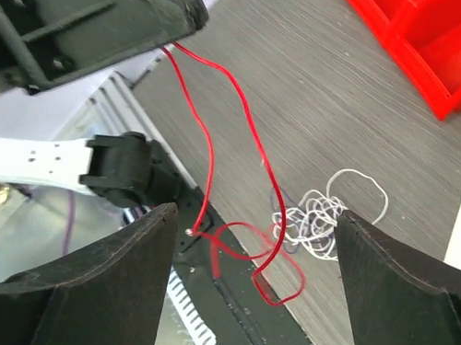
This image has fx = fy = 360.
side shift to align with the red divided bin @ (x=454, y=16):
228 millimeters to the right.
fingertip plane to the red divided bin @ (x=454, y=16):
331 millimeters.
